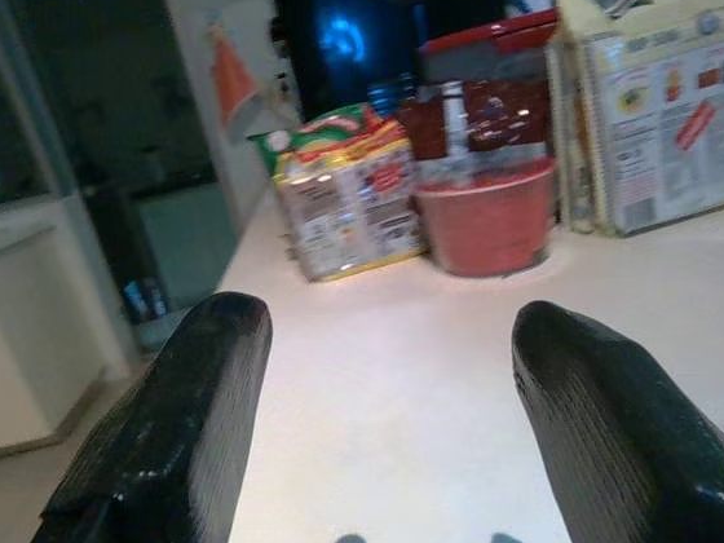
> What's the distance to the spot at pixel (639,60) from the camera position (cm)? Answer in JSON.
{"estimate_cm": 44.5}
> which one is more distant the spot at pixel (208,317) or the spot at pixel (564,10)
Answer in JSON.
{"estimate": "spot at pixel (564,10)"}
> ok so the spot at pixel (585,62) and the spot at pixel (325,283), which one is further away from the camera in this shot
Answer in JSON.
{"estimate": "spot at pixel (325,283)"}
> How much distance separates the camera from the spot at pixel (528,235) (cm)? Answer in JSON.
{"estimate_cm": 45.8}
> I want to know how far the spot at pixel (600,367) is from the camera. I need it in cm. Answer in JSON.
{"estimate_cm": 7.4}
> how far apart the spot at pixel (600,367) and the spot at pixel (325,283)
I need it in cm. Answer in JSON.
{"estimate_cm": 49.0}
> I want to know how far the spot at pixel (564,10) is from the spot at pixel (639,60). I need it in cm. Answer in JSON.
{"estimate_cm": 7.7}
